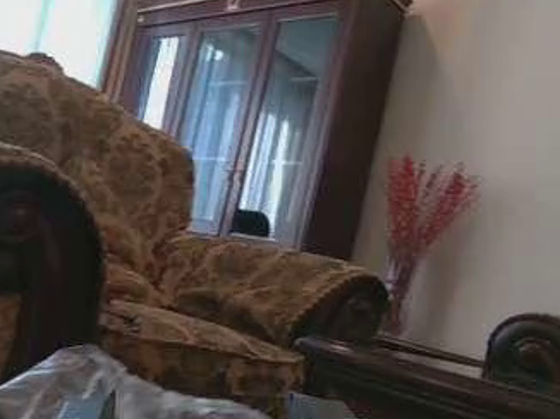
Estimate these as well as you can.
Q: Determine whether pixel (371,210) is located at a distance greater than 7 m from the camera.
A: No
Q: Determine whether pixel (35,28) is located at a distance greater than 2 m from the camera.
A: Yes
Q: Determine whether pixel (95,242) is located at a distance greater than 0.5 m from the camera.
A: Yes
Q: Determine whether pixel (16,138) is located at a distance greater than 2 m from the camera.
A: No
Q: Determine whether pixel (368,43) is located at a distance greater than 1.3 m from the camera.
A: Yes
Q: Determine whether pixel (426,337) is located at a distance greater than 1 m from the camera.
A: Yes
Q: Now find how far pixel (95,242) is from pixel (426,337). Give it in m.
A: 2.25 m
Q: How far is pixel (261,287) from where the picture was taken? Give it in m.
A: 1.66 m
